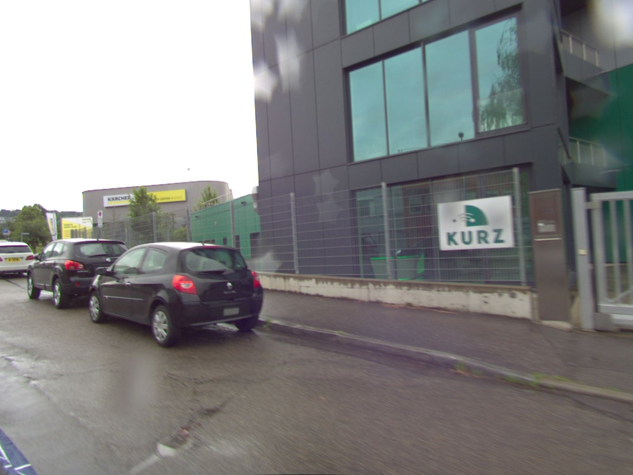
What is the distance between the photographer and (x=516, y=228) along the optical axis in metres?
6.68

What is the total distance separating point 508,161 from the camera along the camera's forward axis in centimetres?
1047

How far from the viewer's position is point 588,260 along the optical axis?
6256 millimetres

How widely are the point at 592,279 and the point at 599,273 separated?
162 mm

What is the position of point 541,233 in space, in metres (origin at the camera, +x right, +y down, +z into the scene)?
(3.59, -0.06, 6.42)

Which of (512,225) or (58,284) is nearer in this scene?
(512,225)

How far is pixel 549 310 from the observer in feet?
21.0

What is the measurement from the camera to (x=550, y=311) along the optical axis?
6953mm

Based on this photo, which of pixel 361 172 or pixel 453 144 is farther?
pixel 361 172

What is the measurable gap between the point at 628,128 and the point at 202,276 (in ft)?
64.2

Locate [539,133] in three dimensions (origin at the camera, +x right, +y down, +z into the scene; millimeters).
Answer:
(5562, -2518, 10043)

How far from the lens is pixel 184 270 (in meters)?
5.61

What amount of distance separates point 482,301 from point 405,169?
19.6ft

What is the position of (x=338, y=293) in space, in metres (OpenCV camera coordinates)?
(0.47, 1.19, 8.70)

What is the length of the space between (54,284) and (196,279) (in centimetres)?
586

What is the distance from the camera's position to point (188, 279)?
5466 mm

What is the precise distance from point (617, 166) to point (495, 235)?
14944mm

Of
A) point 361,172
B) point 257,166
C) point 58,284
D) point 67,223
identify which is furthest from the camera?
point 67,223

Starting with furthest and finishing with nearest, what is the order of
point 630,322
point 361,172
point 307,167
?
point 307,167
point 361,172
point 630,322

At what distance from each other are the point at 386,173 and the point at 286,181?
13.2 ft

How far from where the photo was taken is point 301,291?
31.0ft

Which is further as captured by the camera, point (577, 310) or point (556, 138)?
point (556, 138)

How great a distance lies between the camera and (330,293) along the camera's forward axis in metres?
8.87
